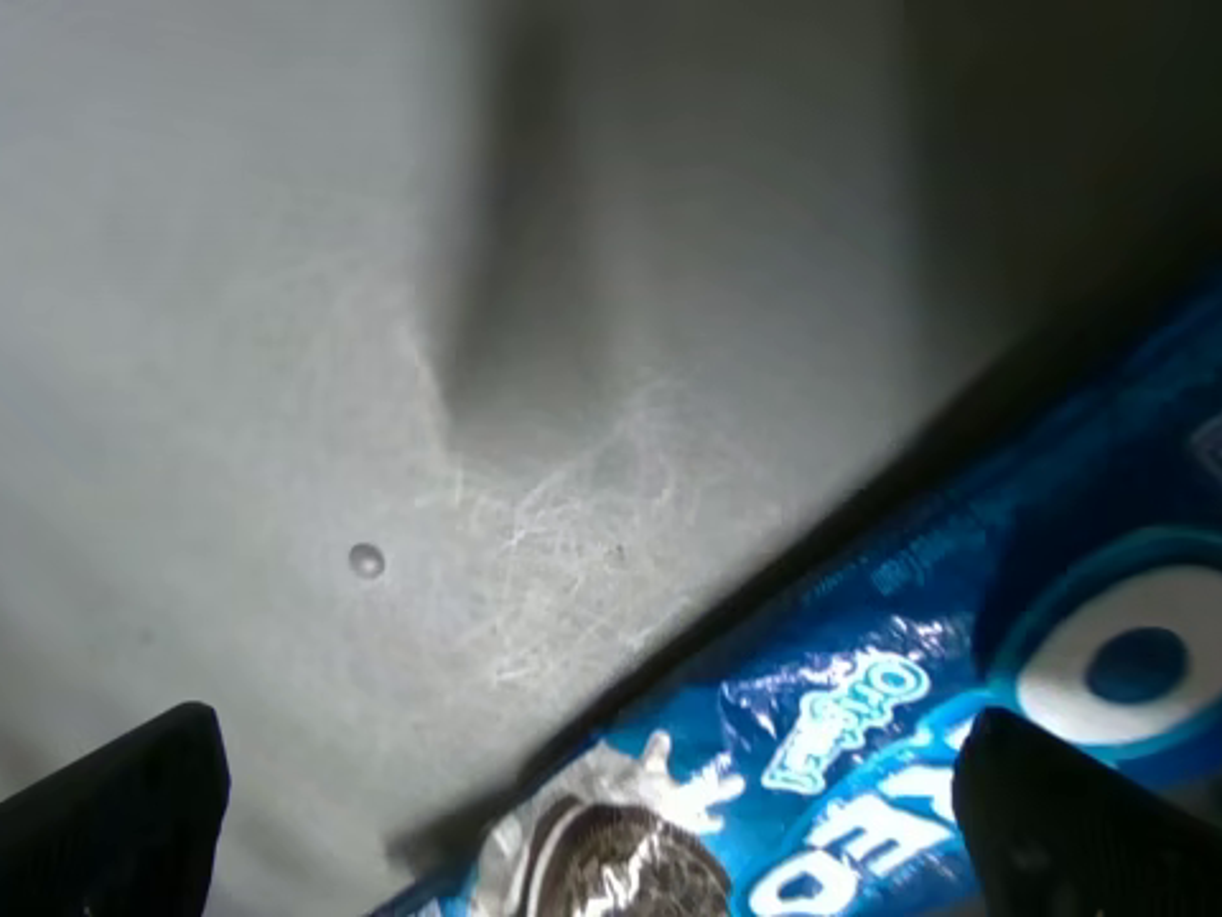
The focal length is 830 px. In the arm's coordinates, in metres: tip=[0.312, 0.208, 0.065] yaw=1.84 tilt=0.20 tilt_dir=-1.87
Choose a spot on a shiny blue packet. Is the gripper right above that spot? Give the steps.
Shiny blue packet: at (1129, 587)
Where the gripper would land: (623, 576)
Gap right in the picture ≈ 0.065 m
Gap up in the picture ≈ 0.016 m
Picture right, in the arm's axes = (cos(yaw), sin(yaw)) = (cos(1.84), sin(1.84)) = (-0.266, 0.964)
Picture up, in the arm's axes = (-sin(yaw), cos(yaw)) = (-0.964, -0.266)
Move = gap right × picture right + gap up × picture up = 0.065 × (-0.266, 0.964) + 0.016 × (-0.964, -0.266) = (-0.033, 0.058) m
Target = tip + move = (0.312, 0.208) + (-0.033, 0.058) = (0.279, 0.266) m
Distance to move = √((-0.033)² + 0.058²) = 0.067 m
Lined up (within 0.02 m)? 0.067 ≥ 0.02, so no
